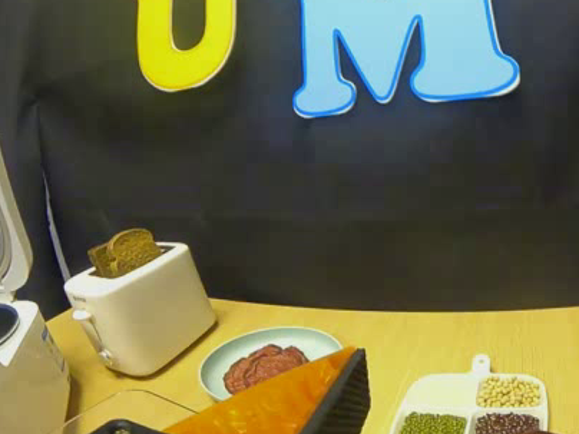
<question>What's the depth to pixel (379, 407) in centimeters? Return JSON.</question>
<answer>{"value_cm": 50}</answer>
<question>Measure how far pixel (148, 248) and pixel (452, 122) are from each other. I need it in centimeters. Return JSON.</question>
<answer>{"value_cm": 52}</answer>
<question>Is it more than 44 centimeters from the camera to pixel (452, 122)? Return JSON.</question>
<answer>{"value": true}</answer>
